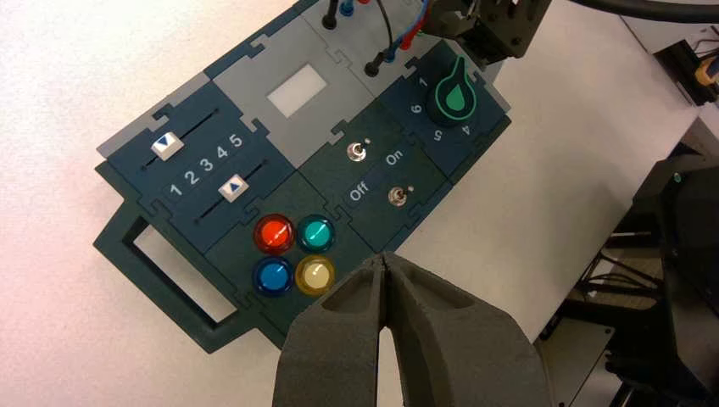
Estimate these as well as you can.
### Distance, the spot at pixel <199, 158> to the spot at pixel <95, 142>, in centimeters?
Approx. 13.3 cm.

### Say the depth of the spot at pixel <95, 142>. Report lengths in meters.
Approx. 0.341 m.

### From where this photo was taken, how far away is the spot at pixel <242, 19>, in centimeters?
Approx. 39.1 cm.

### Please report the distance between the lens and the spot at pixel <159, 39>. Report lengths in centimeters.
Approx. 36.7 cm.

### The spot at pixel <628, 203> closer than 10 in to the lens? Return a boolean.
False

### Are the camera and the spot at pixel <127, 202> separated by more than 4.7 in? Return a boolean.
True

